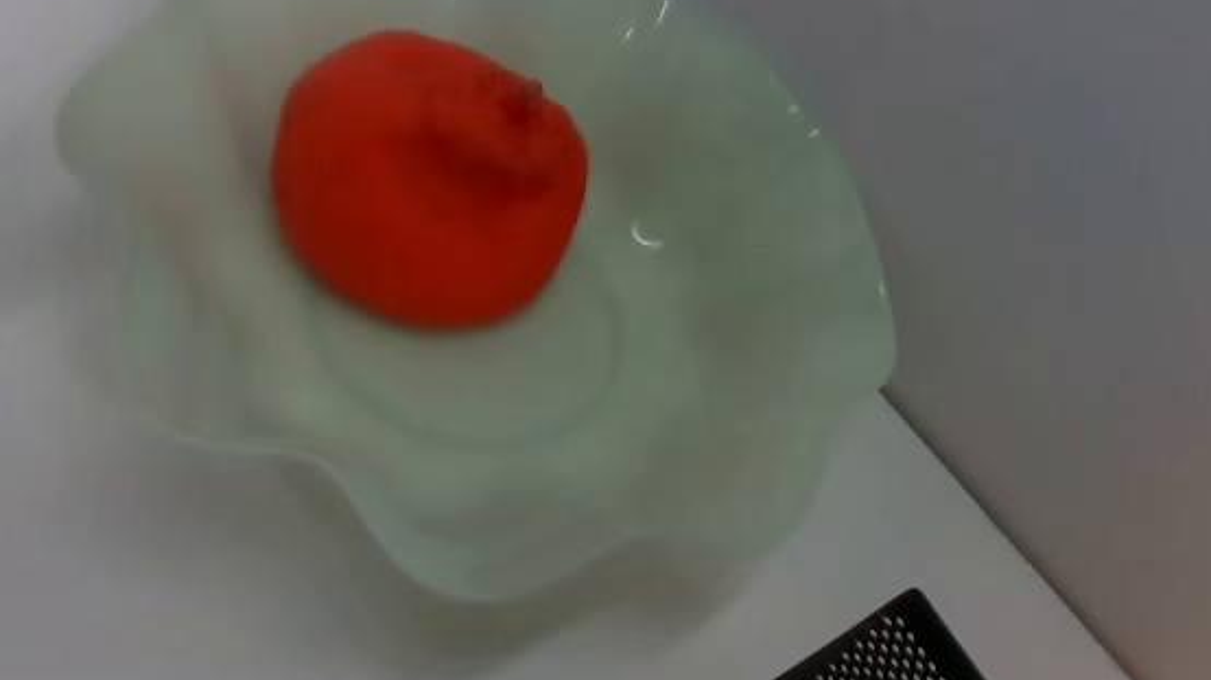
For a two-finger grasp, how wide is the orange?
1. 0.13 meters 2. 0.19 meters 3. 0.08 meters 4. 0.28 meters
3

What's the distance to the orange from the camera position?
1. 0.10 meters 2. 0.19 meters 3. 0.34 meters 4. 0.63 meters
3

distance camera the fruit plate
1. 0.26 meters 2. 0.40 meters
2

The orange @ (429,204) to the fruit plate @ (722,340), how far?
1. 0.10 meters 2. 0.16 meters
1

